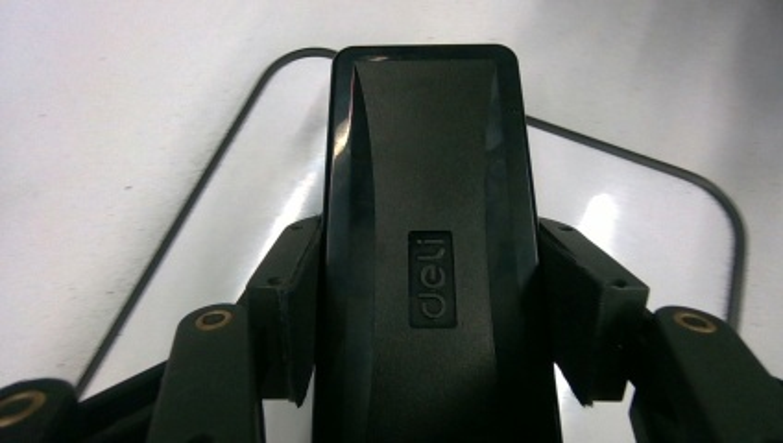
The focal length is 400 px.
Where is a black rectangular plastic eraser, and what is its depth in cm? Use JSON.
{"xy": [433, 364], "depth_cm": 7.5}
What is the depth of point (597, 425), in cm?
10.3
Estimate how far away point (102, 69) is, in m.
0.148
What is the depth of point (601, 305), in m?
0.062
